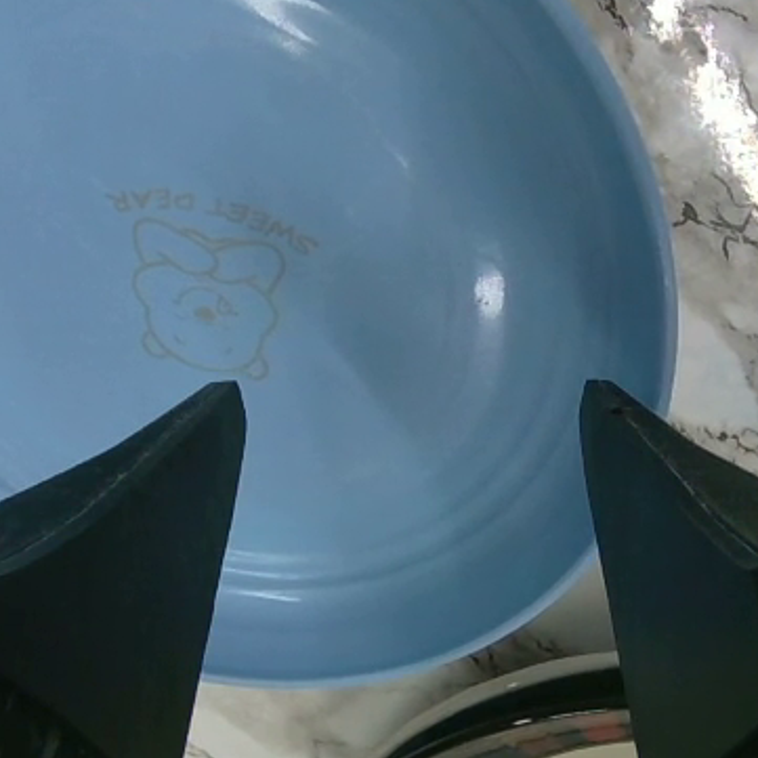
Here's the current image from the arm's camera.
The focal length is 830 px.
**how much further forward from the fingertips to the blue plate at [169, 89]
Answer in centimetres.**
~5.4 cm.

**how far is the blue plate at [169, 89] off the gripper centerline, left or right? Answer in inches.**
1.9 in to the left.

